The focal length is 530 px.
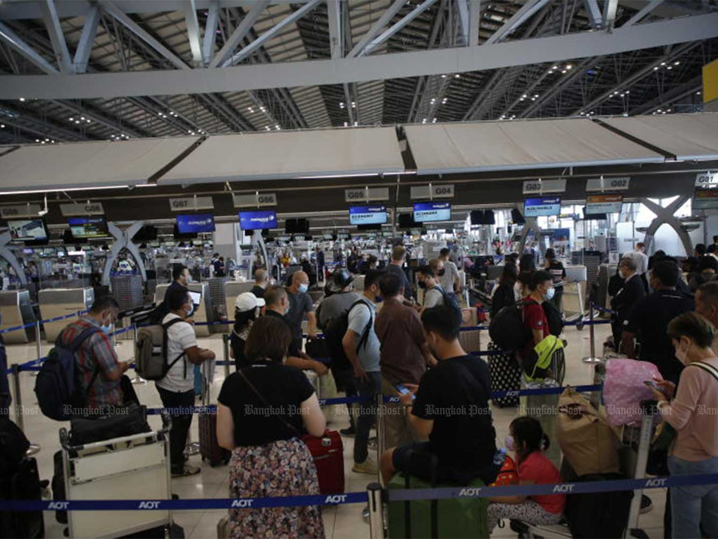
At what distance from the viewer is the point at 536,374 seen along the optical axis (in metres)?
4.93

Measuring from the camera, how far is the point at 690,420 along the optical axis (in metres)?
2.92

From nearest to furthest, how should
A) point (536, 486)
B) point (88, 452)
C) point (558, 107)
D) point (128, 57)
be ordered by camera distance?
point (536, 486), point (88, 452), point (128, 57), point (558, 107)

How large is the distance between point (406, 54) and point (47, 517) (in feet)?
32.9

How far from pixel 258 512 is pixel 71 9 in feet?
35.6

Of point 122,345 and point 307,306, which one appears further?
point 122,345

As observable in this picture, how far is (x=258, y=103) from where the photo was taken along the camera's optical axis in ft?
63.6

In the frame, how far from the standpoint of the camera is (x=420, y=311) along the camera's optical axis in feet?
22.5

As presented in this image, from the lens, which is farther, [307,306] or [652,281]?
[307,306]

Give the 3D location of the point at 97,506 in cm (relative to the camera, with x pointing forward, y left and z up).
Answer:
(309, 151, -137)

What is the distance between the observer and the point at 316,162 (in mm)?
6515

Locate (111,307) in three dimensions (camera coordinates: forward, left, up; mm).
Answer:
(4388, 2027, -314)

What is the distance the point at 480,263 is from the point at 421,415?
738 inches

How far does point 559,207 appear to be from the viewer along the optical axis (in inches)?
445

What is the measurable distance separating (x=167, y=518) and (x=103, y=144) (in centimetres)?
661

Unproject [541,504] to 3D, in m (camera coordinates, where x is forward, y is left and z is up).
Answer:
(3.25, -1.13, -1.45)

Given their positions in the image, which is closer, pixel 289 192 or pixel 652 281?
pixel 652 281

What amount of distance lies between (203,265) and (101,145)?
22283 millimetres

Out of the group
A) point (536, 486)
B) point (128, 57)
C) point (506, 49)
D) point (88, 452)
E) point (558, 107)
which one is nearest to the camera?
point (536, 486)

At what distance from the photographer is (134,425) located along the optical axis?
373cm

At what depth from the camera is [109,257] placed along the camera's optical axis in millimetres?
16956

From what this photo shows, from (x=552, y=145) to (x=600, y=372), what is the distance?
345 cm

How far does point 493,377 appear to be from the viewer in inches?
256
